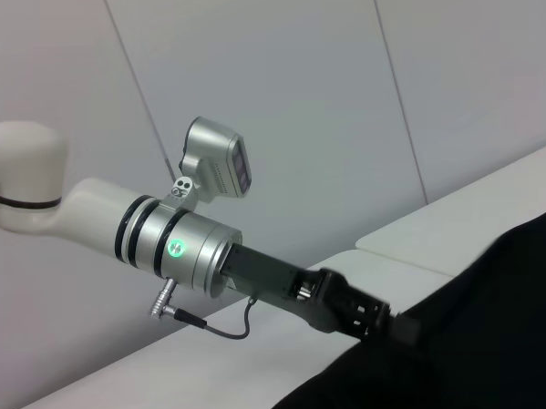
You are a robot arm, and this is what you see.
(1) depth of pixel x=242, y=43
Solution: Close to 78.7 centimeters.
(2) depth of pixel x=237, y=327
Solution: Close to 70.6 centimeters.
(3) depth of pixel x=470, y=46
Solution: Close to 93.1 centimeters.
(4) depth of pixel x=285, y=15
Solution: Close to 80.4 centimeters.
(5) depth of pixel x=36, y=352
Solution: Close to 74.0 centimeters.
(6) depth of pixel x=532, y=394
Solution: Close to 41.4 centimeters.
